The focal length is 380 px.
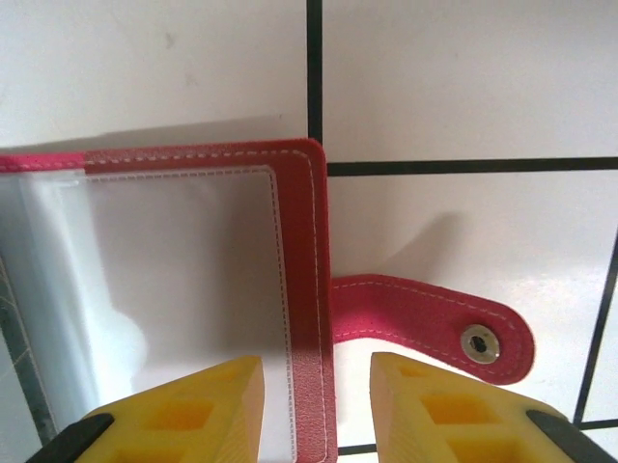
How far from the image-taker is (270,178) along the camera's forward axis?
9.6 centimetres

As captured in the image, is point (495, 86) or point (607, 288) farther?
point (607, 288)

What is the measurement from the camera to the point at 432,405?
69mm

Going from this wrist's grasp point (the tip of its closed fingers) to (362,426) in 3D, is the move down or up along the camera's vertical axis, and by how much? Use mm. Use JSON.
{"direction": "down", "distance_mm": 33}

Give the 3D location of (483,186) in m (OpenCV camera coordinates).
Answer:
(0.051, -0.014, 0.112)

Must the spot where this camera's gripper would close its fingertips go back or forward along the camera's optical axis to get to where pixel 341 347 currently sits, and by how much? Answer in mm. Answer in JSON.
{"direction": "forward", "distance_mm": 30}

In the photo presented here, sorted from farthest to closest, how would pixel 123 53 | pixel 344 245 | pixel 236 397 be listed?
pixel 344 245 → pixel 123 53 → pixel 236 397

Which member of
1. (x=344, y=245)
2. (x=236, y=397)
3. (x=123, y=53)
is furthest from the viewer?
(x=344, y=245)

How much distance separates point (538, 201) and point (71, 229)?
0.13 m

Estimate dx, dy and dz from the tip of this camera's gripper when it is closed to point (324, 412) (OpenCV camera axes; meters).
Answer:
(0.003, 0.022, 0.027)

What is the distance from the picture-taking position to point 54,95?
0.304 ft

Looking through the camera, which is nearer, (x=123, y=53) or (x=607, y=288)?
(x=123, y=53)

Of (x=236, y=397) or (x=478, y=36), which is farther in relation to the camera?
(x=478, y=36)

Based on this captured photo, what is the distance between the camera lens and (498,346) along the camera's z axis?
97mm

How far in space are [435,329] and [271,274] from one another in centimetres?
4.8

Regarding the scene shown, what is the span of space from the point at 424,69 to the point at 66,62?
9.0 centimetres

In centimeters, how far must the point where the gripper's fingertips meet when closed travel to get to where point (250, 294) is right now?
2.9

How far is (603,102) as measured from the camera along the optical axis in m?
0.11

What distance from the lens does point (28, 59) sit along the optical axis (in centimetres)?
9.0

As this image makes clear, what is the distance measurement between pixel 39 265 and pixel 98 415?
0.172 feet

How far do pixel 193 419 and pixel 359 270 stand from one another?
2.47 inches

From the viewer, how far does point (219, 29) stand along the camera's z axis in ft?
0.30

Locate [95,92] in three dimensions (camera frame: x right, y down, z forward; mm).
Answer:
(-53, -36, 93)

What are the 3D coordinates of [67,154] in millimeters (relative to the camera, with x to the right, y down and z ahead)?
(-60, -20, 94)

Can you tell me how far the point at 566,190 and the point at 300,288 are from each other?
8.6 cm

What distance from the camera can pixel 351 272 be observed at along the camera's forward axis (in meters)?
0.12

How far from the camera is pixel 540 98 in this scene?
0.11 metres
